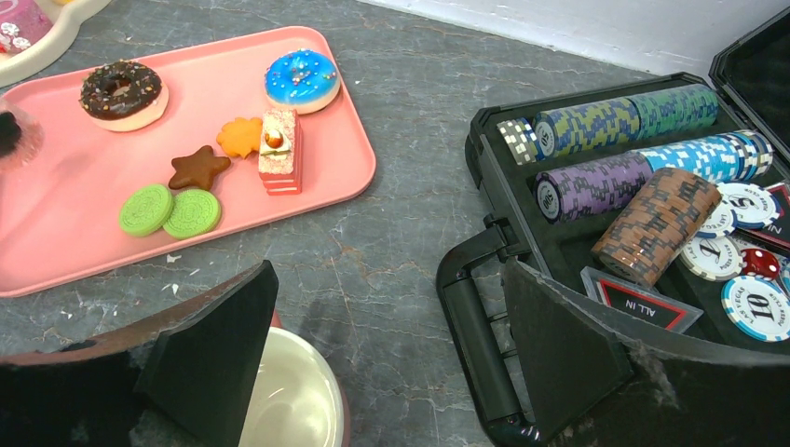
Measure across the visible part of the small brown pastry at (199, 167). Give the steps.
Actual size ~ 4.4 cm
Opposite edges: (173, 167), (226, 168)
Size in pixels = sqrt((226 - 173)**2 + (168 - 167)**2) = 53 px
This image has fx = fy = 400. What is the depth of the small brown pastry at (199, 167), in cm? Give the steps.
Distance = focal length * actual size / size in pixels = 400 * 4.4 / 53 = 33.2 cm
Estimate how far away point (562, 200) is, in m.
0.262
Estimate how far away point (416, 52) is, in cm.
42.2
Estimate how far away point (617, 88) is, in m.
0.321
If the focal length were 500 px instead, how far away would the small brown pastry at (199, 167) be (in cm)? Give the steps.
Distance = focal length * actual size / size in pixels = 500 * 4.4 / 53 = 41.5 cm
